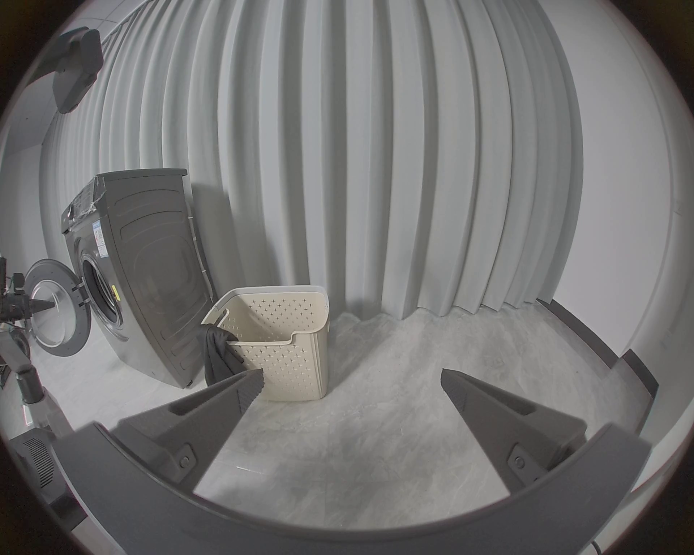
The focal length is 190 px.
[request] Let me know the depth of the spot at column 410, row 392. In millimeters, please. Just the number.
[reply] 625
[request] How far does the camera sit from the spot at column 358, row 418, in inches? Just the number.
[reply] 21.4
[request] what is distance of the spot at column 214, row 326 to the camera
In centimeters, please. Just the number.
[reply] 42.7
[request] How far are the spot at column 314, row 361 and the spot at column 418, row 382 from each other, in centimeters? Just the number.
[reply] 44.6
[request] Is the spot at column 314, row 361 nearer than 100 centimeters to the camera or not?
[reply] yep
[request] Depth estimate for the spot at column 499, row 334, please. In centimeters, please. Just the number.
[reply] 86.4
